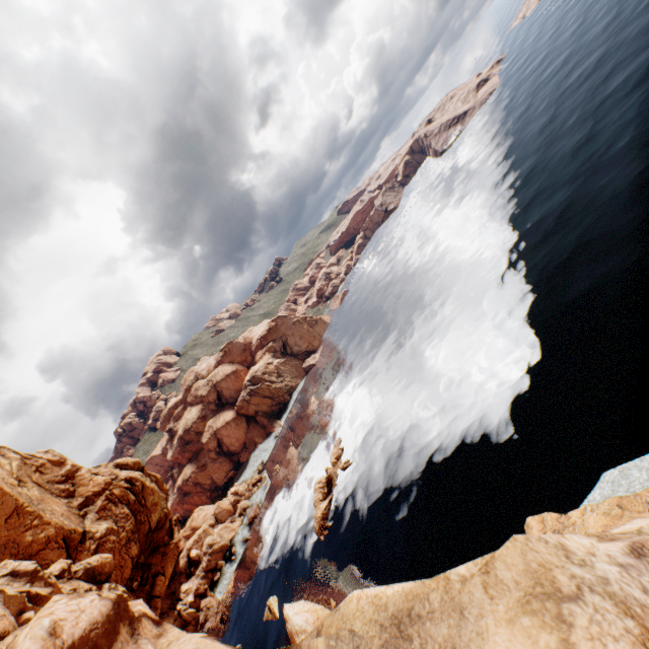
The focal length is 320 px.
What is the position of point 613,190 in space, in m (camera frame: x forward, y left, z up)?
(40.31, -35.84, 16.69)

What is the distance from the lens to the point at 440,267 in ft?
230

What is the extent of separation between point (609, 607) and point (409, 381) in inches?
2067

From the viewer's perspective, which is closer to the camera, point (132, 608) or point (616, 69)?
point (132, 608)

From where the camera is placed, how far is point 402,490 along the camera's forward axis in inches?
1612

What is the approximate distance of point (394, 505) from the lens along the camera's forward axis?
133ft

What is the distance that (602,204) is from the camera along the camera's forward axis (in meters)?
40.4

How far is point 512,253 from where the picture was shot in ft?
166

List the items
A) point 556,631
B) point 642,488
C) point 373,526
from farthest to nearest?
point 373,526 → point 642,488 → point 556,631

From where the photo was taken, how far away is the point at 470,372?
42938 mm

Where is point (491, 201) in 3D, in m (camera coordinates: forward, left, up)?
(67.69, -34.80, 25.70)

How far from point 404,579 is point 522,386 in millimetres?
23486

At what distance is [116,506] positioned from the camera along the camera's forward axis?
4150 centimetres

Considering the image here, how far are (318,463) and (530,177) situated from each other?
67246 mm

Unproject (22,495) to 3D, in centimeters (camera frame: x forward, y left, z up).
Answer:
(3397, 3158, -1789)

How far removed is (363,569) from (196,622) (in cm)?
5283

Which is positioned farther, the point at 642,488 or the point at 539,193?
the point at 539,193

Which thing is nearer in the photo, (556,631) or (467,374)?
(556,631)

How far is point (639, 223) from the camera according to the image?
34.3 m

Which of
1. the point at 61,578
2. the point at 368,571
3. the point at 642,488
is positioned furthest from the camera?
the point at 368,571

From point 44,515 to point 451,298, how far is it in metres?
62.5

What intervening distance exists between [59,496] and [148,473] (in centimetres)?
1314

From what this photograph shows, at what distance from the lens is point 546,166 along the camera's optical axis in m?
57.2
